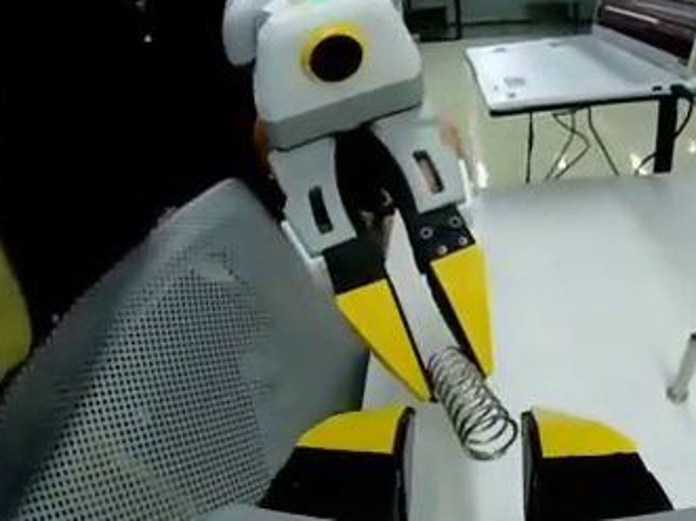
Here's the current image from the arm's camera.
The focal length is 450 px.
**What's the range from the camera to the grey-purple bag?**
not visible

**depth from camera for the point at (543,227)**
45.3 centimetres

**Locate a spring and estimate the distance from the camera (centimetres).**
(469,404), 12.9 centimetres

